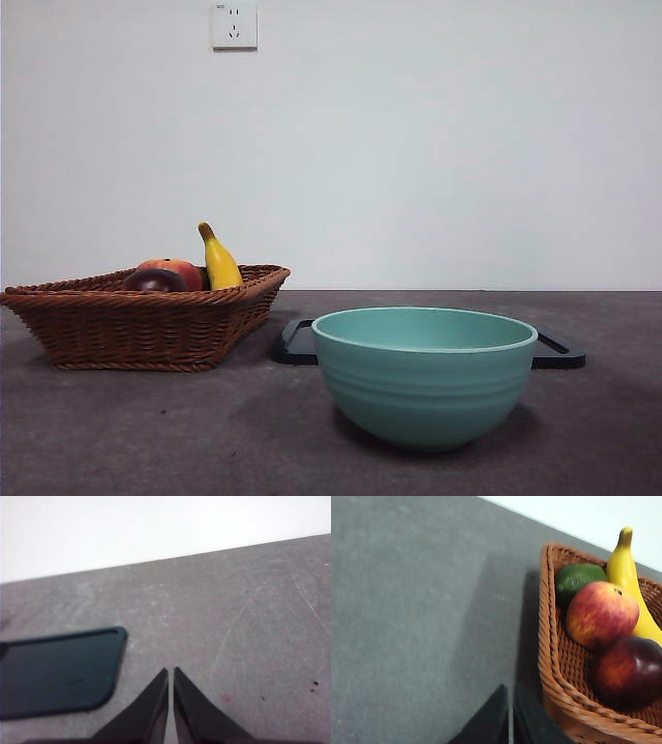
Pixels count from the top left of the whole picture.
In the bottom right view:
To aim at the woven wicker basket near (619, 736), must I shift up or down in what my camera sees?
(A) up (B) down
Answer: (B)
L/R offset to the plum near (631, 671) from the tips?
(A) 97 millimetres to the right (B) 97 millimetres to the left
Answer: (A)
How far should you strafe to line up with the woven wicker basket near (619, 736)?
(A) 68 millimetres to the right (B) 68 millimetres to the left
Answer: (A)
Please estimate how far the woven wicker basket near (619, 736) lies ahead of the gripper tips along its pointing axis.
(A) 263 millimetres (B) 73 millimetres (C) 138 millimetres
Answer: (B)
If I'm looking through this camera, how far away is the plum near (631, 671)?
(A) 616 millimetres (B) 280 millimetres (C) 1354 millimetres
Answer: (B)
